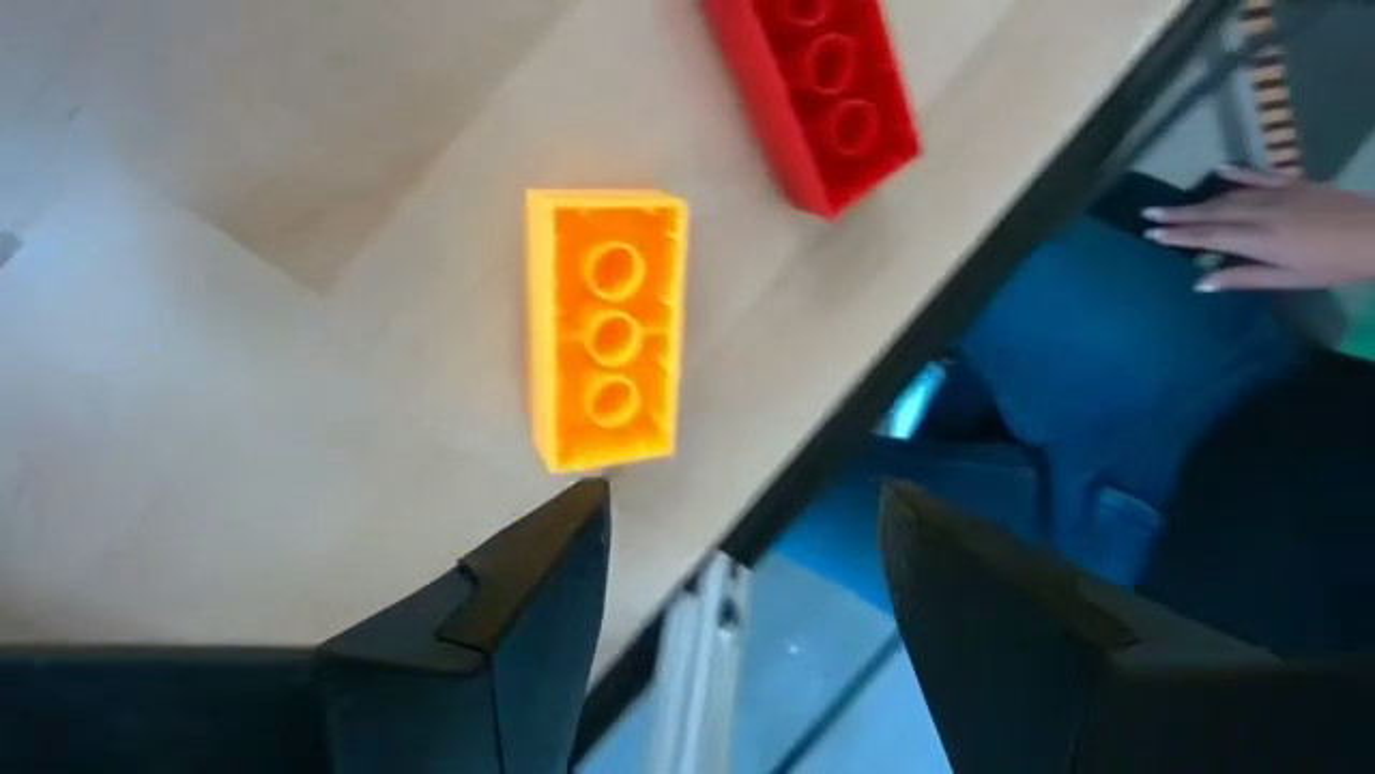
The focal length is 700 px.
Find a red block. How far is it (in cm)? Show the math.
Pixel: (817, 97)
Opposite edges: (748, 117), (897, 60)
Size in pixels = sqrt((897 - 748)**2 + (117 - 60)**2) = 160 px
Physical size ~ 3.8 cm
Depth = focal length * physical size / size in pixels = 700 * 3.8 / 160 = 16.6 cm
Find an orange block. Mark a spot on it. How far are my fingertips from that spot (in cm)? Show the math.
Where the fingertips would meet: pixel (757, 515), depth ~ 11.0 cm
Orange block: pixel (609, 357), depth ~ 16.6 cm
Ahead = object depth - fingertip depth = 16.6 - 11.0 = 5.6 cm
Right of the fingertips ~ -3.0 cm
Down from the fingertips ~ -2.8 cm
Total distance = sqrt(ahead**2 + right**2 + down**2) = sqrt(5.6**2 + (-3.0)**2 + (-2.8)**2) = 6.9 cm
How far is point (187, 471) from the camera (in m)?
0.160
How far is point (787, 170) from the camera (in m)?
0.183
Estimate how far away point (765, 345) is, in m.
0.216
